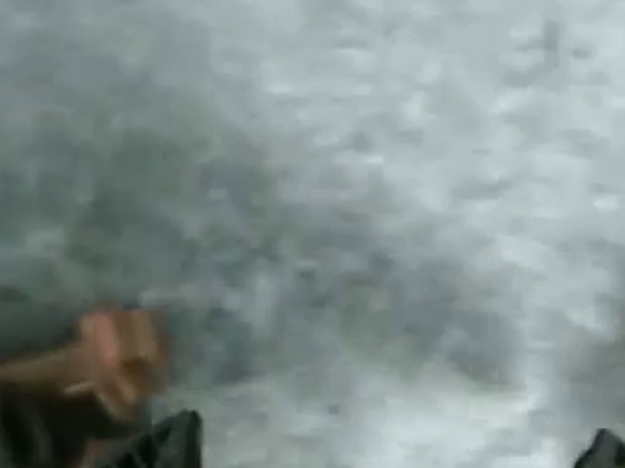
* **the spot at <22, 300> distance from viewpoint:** 137mm
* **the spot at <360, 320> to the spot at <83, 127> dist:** 59mm
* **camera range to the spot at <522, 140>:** 148mm
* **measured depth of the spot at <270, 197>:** 143mm
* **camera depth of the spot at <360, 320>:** 143mm
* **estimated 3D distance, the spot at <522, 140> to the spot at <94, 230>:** 77mm
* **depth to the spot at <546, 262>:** 147mm
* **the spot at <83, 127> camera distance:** 140mm
